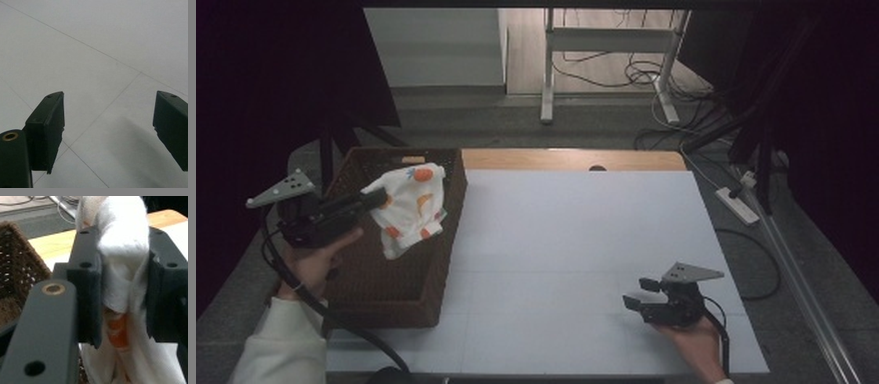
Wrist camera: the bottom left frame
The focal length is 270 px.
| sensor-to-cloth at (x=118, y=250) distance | 9.2 cm. |
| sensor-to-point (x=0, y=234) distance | 35.0 cm. |
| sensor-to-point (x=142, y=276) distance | 9.5 cm. |
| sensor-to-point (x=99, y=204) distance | 11.9 cm. |
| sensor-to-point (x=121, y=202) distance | 10.8 cm. |
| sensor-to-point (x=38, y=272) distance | 31.7 cm. |
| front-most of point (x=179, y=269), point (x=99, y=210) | Point (x=179, y=269). |
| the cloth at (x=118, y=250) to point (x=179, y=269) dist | 2.2 cm. |
